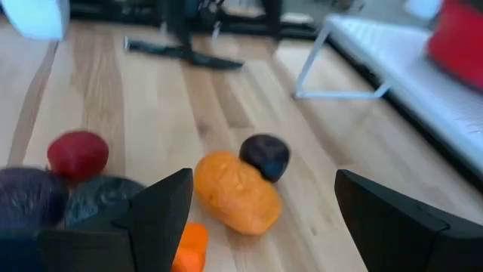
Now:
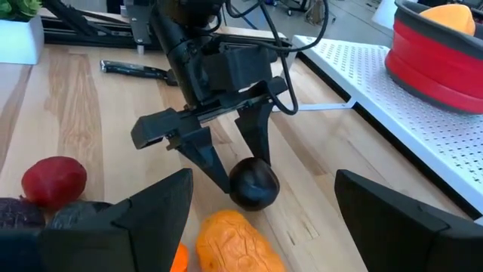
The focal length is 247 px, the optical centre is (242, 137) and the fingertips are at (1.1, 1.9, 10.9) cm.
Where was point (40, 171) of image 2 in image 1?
[64, 145]
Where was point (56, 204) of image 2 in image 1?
[80, 176]
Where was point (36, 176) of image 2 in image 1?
[61, 150]
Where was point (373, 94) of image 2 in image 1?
[411, 79]
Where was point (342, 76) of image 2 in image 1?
[377, 59]
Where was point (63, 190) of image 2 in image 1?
[86, 164]
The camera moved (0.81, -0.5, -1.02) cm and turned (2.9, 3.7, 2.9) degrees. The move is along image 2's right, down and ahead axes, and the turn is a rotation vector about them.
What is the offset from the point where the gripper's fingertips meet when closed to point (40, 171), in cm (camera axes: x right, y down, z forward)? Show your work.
Match in image 1: (64, 145)
Lens distortion: small
With the camera's turn undone = (64, 145) rotated by (-2.9, -3.7, -2.9) degrees = (39, 168)
Parallax in y = 168 - 171 = -3 px, too small to triangulate
Depth by eye ~ 21.2 cm
Right of the camera ~ -17.5 cm
Down from the camera ~ 2.9 cm
Offset = (right, down, depth) - fingertips = (-17.5, 2.9, 21.2) - (1.1, 1.9, 10.9) = (-18.6, 1.0, 10.3) cm
Between the fingers? no
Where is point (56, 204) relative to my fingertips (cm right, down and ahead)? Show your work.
Match in image 1: (80, 176)
Lens distortion: small
With the camera's turn undone = (80, 176) rotated by (-2.9, -3.7, -2.9) degrees = (57, 200)
Parallax in y = 200 - 204 = -4 px, too small to triangulate
Depth by eye ~ 21.6 cm
Right of the camera = (x - centre x) * depth / focal length = (56 - 242) * 21.6 / 247 = -16.3 cm
Down from the camera = (y - centre y) * depth / focal length = (204 - 137) * 21.6 / 247 = 5.9 cm
Offset = (right, down, depth) - fingertips = (-16.3, 5.9, 21.6) - (1.1, 1.9, 10.9) = (-17.4, 4.0, 10.7) cm
Between the fingers? no
